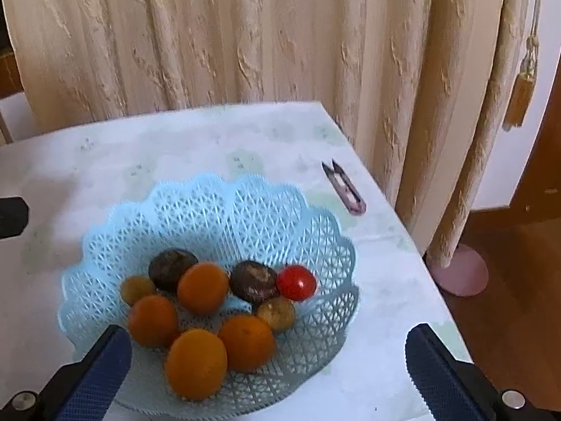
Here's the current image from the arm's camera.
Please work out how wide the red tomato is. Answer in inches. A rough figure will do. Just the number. 1
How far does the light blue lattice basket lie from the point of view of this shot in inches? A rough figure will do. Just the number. 12
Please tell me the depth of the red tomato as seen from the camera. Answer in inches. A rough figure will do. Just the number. 10
